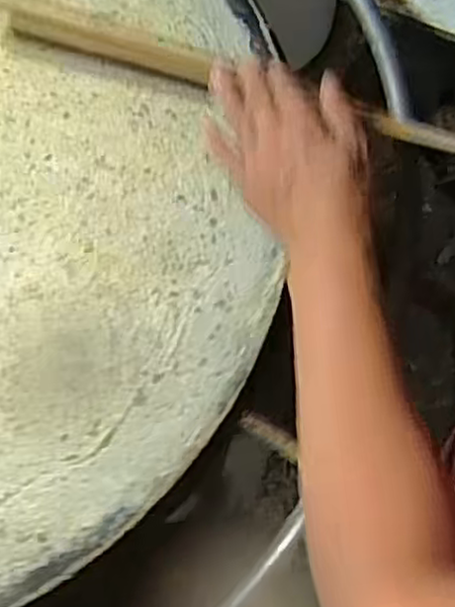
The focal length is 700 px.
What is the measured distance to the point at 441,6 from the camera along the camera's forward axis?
2.309 feet

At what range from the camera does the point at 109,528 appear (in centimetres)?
47.9

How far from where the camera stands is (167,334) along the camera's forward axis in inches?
19.58

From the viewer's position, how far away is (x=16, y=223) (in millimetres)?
524

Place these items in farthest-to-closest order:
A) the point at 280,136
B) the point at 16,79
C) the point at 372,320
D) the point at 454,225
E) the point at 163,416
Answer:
1. the point at 454,225
2. the point at 16,79
3. the point at 163,416
4. the point at 280,136
5. the point at 372,320

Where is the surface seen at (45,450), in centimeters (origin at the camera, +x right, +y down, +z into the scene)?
(-11.8, 9.5, 49.2)

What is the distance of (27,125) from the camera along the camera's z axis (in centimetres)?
53.8

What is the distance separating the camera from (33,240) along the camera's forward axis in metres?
0.521

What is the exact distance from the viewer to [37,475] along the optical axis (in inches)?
19.26

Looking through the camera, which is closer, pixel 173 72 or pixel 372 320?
pixel 372 320

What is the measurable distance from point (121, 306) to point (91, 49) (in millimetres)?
187

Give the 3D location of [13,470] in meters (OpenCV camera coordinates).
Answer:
(-0.138, 0.107, 0.491)

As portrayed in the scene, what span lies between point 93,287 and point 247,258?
0.360 ft

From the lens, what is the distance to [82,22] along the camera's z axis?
519 millimetres

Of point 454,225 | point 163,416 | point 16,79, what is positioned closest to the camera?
point 163,416

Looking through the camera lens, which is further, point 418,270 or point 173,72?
point 418,270

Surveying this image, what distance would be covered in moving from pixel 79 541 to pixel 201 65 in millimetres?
335

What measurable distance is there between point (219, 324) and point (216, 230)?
6.9 centimetres

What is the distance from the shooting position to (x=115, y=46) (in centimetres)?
50.6

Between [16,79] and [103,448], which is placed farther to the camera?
[16,79]

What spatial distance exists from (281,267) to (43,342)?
6.76 inches

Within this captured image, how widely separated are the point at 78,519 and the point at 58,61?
33.2cm

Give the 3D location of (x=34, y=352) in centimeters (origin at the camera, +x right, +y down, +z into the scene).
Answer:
(-13.0, 3.2, 50.4)
